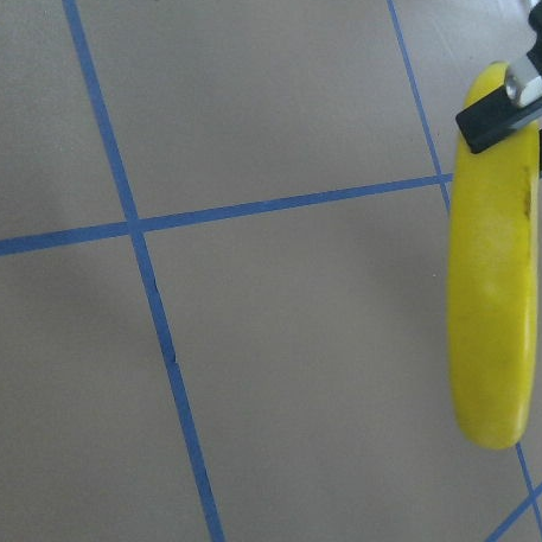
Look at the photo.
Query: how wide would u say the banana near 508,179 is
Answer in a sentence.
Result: From the image, the width of the banana near 508,179 is estimated at 4 cm.
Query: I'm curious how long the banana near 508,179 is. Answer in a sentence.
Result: The real-world length of the banana near 508,179 comes to approximately 15 cm.
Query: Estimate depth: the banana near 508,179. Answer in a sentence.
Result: The camera's distance to the banana near 508,179 comes out to 25 cm.
